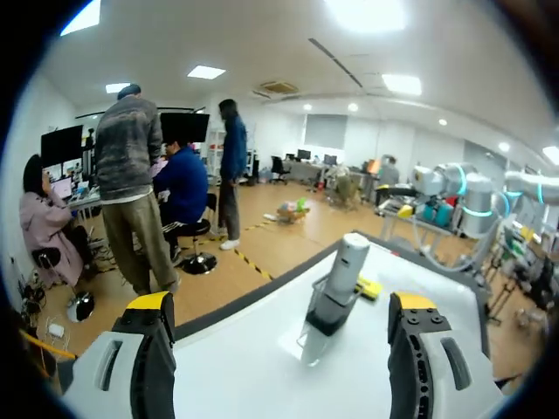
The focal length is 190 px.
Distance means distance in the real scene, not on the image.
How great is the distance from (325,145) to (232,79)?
334.7cm

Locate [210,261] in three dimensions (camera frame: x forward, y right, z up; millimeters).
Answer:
(1665, -721, -441)

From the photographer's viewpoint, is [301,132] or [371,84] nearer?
[371,84]

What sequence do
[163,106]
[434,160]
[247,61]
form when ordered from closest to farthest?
[247,61], [434,160], [163,106]

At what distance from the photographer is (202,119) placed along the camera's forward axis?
1.77m

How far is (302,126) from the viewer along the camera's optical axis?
18.973ft

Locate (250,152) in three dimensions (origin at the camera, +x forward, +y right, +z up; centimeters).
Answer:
(489.1, -94.5, 178.3)

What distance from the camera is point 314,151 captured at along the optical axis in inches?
222.38

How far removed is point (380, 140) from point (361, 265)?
5.03 m

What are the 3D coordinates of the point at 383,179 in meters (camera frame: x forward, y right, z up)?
(3.565, 2.171, 0.803)

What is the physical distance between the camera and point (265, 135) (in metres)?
5.14

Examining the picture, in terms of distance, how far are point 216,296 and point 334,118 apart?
17.957 ft

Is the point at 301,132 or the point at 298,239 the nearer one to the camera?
the point at 298,239

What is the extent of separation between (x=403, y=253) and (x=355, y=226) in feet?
8.14

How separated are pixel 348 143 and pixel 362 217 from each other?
8.213ft

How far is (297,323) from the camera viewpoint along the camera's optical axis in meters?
0.33

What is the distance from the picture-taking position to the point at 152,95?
3.22 meters

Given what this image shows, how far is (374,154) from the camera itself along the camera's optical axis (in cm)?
434.9

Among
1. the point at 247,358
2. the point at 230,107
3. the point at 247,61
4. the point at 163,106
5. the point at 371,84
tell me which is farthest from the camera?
the point at 163,106

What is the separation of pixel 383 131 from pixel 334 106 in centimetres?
146.2

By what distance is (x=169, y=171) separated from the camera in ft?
3.76

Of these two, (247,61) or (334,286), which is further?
(247,61)

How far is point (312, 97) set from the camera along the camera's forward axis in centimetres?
383.4
